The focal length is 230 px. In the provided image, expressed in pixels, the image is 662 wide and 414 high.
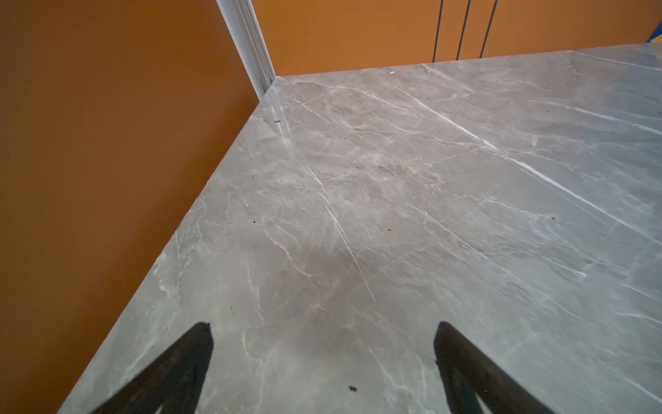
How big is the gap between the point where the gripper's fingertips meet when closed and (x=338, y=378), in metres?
0.12

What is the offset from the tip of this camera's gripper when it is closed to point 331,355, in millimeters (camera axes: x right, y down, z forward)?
(8, 70, 102)

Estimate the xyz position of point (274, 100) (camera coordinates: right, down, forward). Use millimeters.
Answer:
(-97, -190, 465)

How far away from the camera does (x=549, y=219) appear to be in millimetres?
220

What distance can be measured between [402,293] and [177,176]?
34.9 cm

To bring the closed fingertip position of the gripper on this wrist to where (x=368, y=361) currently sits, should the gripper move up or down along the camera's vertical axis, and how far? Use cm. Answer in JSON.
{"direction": "down", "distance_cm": 7.0}

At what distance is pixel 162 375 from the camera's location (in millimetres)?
67

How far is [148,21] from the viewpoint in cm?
30.5

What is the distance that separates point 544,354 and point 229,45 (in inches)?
22.59

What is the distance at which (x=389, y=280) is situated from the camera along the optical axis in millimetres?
220

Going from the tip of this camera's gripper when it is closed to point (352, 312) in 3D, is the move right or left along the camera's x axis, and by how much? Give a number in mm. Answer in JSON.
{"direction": "right", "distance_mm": 28}

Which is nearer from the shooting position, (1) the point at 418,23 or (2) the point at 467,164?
(2) the point at 467,164

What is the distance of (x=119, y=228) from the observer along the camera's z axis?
289 millimetres

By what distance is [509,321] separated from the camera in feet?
0.60

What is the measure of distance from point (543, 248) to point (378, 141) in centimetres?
20.9

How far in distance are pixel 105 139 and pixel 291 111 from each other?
26.6 centimetres

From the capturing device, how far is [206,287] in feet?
0.85

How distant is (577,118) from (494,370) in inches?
14.24

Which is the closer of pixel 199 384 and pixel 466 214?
pixel 199 384

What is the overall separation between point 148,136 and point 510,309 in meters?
0.44

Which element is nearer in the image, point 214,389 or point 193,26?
point 214,389

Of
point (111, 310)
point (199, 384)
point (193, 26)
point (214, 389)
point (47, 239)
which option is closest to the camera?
point (199, 384)

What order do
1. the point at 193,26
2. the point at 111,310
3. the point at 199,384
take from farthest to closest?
the point at 193,26, the point at 111,310, the point at 199,384

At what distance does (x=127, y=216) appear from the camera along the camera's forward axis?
0.30 m

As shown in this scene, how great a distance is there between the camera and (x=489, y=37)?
374 millimetres

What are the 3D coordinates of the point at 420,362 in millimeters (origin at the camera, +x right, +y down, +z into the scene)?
(76, 116, 180)

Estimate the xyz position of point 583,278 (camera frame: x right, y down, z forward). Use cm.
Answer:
(21.1, 5.8, 18.8)
